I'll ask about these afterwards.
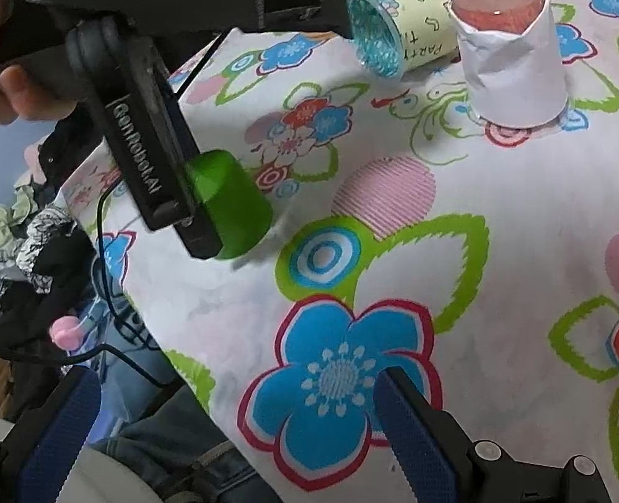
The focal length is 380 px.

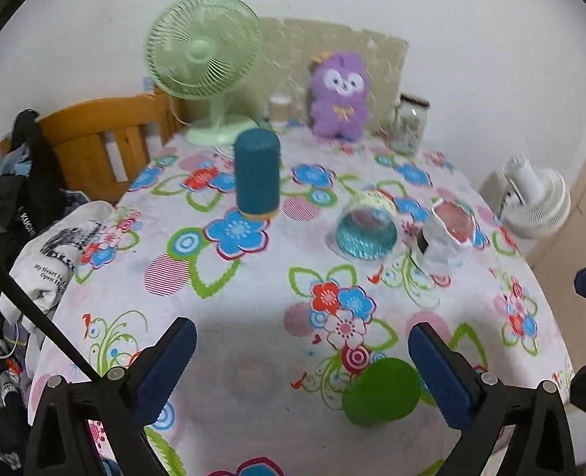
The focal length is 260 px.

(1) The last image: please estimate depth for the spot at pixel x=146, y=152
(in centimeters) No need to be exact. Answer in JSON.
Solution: {"result_cm": 65}
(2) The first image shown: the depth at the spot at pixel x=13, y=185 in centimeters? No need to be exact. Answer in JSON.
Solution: {"result_cm": 109}
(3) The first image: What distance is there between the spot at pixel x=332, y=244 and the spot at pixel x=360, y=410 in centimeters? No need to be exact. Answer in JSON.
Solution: {"result_cm": 9}
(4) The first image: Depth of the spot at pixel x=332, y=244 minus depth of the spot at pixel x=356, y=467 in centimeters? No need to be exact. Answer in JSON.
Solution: {"result_cm": 7}
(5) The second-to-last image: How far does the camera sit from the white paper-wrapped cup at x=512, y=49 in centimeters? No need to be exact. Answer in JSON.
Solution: {"result_cm": 15}
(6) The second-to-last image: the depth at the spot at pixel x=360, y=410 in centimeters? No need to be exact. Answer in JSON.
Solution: {"result_cm": 15}
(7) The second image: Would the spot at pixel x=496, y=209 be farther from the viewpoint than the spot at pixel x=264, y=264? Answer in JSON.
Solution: {"result": true}
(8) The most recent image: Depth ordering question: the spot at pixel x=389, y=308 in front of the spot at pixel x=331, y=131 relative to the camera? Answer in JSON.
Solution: {"result": true}
